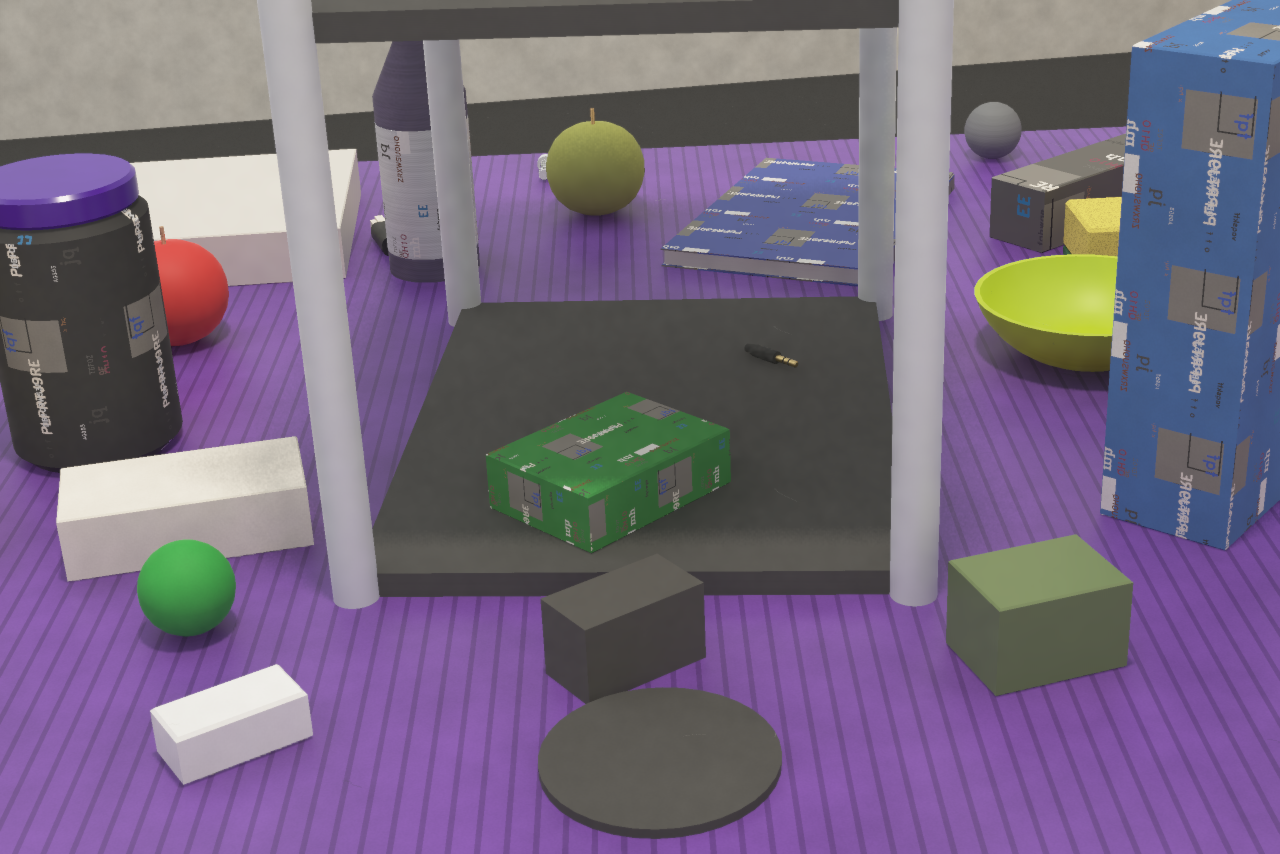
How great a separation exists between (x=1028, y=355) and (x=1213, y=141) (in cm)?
25.3

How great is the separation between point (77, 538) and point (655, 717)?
0.28 meters

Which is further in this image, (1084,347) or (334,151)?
(334,151)

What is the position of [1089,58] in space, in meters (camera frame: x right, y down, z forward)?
(0.998, -0.818, 4.163)

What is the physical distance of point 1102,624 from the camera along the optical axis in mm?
715

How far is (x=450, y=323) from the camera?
1.08 metres

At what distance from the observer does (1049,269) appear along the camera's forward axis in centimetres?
104.8

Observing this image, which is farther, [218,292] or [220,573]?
[218,292]

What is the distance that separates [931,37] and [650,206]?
0.60 m

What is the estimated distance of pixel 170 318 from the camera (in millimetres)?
1042

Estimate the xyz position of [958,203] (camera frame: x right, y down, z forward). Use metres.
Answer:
(0.212, -0.149, 1.246)

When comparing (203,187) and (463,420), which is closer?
(463,420)

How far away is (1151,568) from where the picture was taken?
0.80 m

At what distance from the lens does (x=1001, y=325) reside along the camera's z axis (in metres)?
0.97

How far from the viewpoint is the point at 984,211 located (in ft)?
4.03

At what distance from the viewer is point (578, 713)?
27.84 inches

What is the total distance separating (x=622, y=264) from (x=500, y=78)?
2945 millimetres
